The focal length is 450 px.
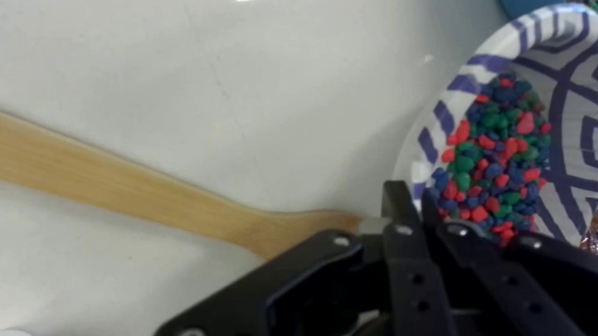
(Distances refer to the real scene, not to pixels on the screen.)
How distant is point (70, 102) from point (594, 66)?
22.3 centimetres

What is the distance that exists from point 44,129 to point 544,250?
0.181 metres

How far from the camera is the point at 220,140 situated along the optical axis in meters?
0.226

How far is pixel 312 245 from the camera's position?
11.8cm

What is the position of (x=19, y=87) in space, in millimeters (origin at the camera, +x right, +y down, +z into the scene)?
(-107, -31, 178)

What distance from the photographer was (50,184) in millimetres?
184

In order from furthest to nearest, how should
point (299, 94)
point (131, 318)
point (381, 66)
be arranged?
1. point (381, 66)
2. point (299, 94)
3. point (131, 318)

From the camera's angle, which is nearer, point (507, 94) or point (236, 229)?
point (507, 94)

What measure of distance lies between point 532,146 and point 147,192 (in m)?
0.185

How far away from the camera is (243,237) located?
240 millimetres

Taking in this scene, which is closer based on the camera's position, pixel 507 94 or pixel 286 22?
pixel 507 94

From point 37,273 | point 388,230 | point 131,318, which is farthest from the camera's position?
point 131,318

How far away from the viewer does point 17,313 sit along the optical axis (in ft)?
0.642

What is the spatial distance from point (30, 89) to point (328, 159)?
0.152 m

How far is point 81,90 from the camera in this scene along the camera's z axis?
0.189 metres

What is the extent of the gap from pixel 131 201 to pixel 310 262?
121mm

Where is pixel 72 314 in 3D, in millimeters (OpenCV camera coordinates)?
(-102, 66, 208)

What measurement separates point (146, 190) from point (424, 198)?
4.90 inches

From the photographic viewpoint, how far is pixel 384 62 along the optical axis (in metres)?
0.272

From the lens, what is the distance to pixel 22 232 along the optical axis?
7.46 inches

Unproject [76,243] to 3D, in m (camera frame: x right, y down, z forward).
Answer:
(-0.097, 0.033, 0.202)

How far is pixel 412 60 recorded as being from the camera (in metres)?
0.284
